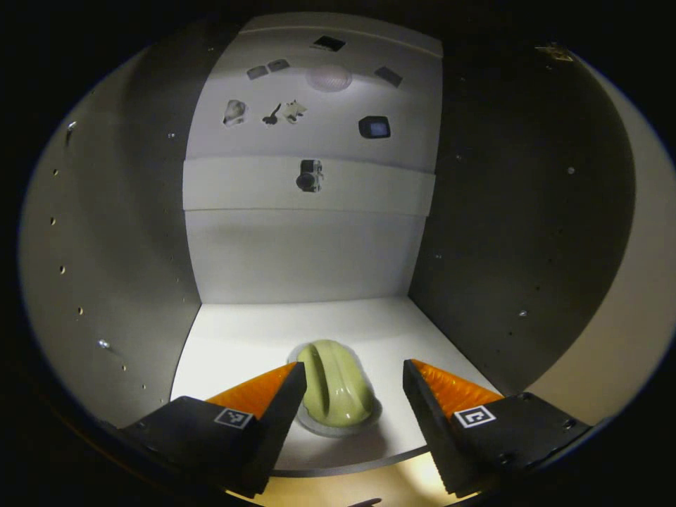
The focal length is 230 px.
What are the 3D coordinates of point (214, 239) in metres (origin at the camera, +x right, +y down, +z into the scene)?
(-0.168, -0.022, 0.273)

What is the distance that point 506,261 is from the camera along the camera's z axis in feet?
0.606

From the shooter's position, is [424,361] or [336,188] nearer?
[424,361]

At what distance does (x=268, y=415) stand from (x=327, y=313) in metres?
0.246

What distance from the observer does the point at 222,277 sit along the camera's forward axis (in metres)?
0.296

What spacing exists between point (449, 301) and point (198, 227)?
359 millimetres

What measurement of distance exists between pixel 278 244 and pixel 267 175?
4.11 inches

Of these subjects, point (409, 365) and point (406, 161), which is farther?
point (406, 161)

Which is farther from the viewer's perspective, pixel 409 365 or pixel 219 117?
pixel 219 117

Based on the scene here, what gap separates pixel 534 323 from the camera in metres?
0.141

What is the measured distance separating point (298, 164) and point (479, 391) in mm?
303

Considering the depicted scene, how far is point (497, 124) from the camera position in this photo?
16.8 cm

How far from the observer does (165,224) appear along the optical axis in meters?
0.201

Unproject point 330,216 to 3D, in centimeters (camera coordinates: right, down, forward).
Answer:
(-1.0, -5.6, 29.4)

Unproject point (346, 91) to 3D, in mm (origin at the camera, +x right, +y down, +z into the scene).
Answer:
(7, -252, 232)

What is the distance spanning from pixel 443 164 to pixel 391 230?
5.42 inches

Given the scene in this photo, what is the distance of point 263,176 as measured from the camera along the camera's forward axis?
257mm

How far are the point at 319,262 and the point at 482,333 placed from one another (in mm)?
241

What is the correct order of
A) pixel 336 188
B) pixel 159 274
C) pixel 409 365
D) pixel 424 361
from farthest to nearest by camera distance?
pixel 336 188
pixel 424 361
pixel 159 274
pixel 409 365

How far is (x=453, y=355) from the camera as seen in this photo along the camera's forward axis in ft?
0.766

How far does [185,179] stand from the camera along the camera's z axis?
0.761ft

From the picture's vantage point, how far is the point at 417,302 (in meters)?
0.348

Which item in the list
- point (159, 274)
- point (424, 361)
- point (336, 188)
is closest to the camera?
point (159, 274)
